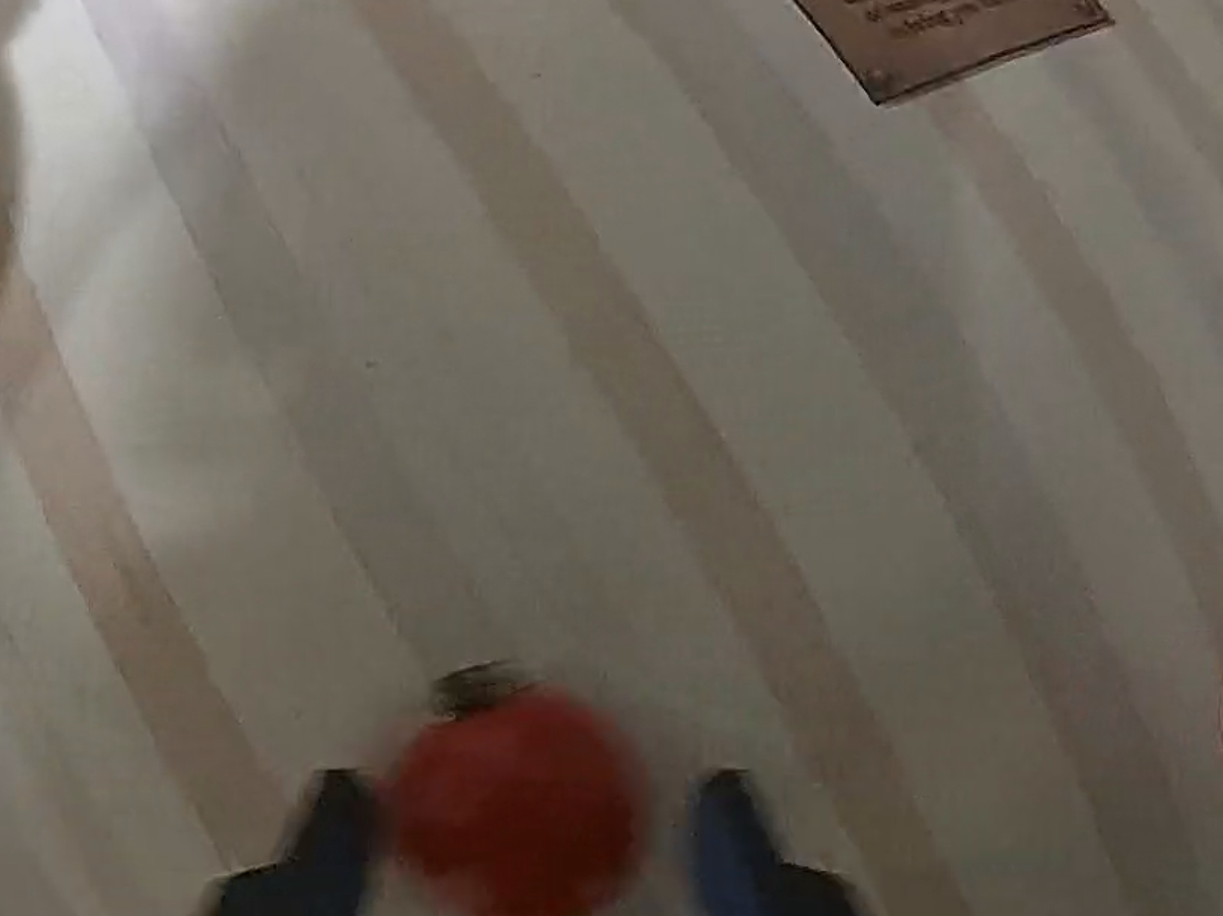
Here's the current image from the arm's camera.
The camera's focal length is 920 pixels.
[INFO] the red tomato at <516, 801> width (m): 0.037
